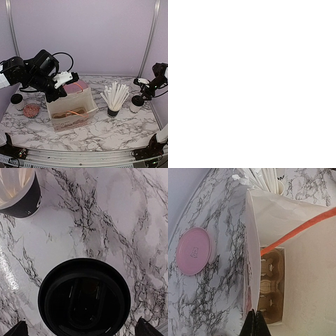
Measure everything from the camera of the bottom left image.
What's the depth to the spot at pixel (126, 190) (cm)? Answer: Approx. 25.1 centimeters
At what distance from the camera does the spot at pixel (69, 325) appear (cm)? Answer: Approx. 12.9 centimeters
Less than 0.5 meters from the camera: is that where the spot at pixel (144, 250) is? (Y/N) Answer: Y
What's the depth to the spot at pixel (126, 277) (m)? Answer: Approx. 0.251 meters
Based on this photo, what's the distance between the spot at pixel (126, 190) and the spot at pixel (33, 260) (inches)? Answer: Approx. 8.1 inches
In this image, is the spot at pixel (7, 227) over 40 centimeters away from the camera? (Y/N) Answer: N
